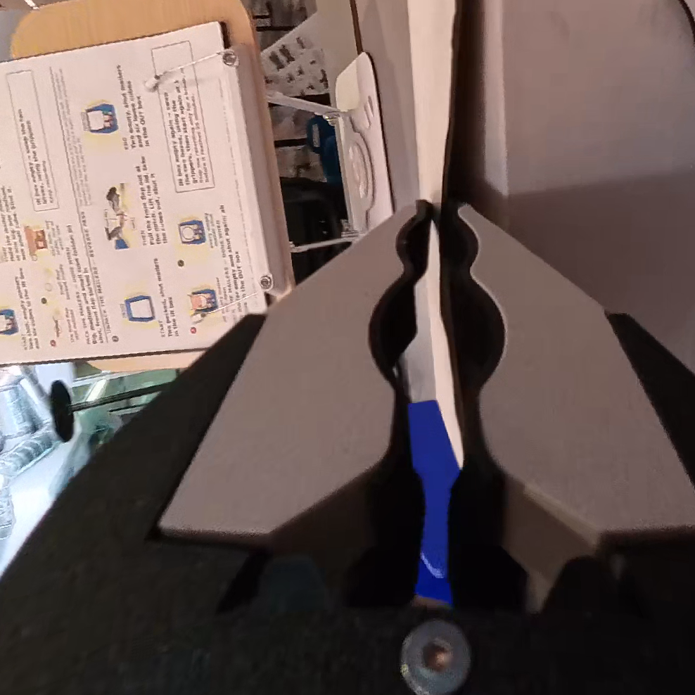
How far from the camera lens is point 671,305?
144 mm

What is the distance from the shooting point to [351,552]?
0.249 ft

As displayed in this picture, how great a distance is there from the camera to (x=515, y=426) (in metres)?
0.076

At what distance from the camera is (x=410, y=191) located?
19.35 inches

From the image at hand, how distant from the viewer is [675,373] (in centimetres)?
7.9

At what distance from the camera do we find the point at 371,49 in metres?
0.507

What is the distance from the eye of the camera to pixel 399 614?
57 millimetres

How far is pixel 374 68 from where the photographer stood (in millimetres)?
512

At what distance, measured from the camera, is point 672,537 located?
0.062m
